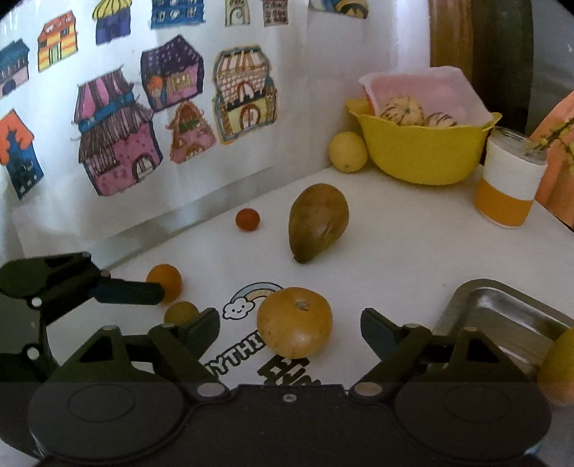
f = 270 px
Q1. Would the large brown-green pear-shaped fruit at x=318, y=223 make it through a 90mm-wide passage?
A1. yes

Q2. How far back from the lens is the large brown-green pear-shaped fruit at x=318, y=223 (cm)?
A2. 21.8

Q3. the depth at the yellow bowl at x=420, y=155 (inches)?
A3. 10.6

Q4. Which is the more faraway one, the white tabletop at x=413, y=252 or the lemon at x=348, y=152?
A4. lemon

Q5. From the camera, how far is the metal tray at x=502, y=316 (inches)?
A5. 6.4

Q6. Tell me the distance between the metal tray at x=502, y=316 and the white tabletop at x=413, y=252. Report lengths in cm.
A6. 10.6

